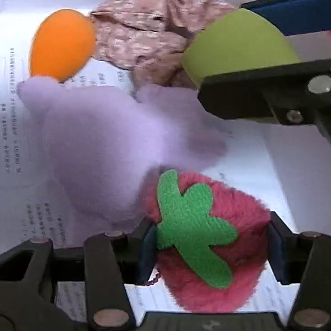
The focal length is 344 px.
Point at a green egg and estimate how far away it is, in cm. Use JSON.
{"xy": [237, 49], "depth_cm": 11.8}
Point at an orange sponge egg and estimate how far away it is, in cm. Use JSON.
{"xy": [63, 45], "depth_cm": 18.3}
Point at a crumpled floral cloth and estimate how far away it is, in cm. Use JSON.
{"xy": [150, 31], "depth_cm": 21.1}
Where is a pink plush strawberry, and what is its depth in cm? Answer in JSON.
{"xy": [223, 223], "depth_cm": 13.2}
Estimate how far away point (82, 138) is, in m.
0.166
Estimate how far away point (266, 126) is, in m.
0.236
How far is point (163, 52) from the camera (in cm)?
21.3
